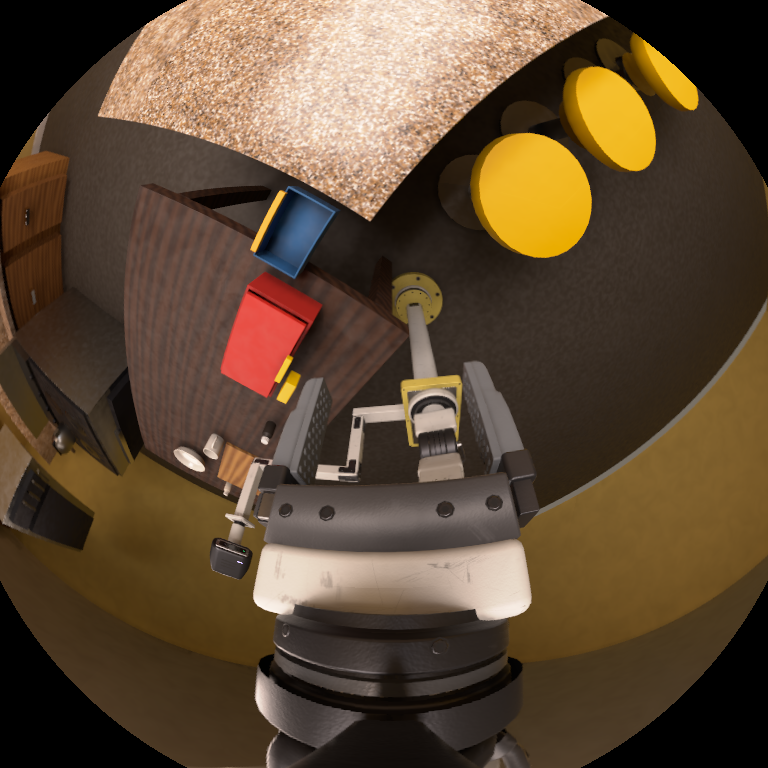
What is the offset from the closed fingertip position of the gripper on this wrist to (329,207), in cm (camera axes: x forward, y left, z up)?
(30.8, 11.6, 36.0)

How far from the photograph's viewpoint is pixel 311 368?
0.780 metres

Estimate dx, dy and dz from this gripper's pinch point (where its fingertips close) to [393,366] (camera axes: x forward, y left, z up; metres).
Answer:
(1.762, -0.064, 0.127)

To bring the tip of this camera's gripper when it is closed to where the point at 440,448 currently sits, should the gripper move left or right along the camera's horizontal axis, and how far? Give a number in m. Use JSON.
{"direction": "right", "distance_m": 0.120}

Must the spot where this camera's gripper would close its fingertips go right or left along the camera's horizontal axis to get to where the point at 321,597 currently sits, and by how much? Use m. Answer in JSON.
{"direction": "left", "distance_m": 0.020}

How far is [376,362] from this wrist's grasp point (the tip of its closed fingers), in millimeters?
633

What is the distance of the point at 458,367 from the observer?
6.166 ft

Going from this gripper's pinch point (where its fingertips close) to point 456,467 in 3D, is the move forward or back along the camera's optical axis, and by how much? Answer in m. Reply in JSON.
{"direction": "forward", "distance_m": 0.343}

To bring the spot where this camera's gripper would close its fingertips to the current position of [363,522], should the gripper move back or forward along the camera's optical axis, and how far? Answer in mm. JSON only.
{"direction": "back", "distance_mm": 70}

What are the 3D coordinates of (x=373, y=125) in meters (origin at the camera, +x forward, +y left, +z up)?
(0.321, 0.020, 0.494)

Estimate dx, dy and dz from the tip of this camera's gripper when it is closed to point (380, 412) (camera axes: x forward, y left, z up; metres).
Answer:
(0.629, 0.015, -0.084)

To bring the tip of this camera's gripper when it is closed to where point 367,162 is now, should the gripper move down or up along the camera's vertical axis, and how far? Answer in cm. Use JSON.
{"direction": "up", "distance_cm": 42.9}

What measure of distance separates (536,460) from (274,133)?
3.557 meters

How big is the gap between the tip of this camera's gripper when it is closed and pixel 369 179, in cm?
48.5

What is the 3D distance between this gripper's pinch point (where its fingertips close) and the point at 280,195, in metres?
0.510

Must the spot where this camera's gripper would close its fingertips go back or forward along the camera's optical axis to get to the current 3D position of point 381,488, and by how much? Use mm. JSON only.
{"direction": "back", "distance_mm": 63}

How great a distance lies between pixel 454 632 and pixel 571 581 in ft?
18.289

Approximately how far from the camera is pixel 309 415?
0.359ft

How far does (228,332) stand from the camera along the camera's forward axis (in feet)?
2.273

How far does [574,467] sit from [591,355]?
2177mm
